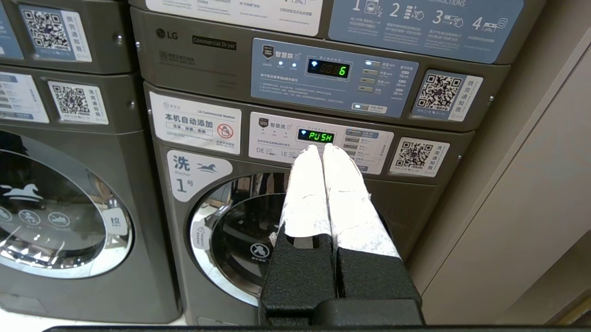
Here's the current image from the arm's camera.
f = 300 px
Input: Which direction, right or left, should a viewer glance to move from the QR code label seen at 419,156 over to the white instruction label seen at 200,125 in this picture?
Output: left
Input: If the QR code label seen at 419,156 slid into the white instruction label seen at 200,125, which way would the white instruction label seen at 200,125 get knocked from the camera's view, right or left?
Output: left
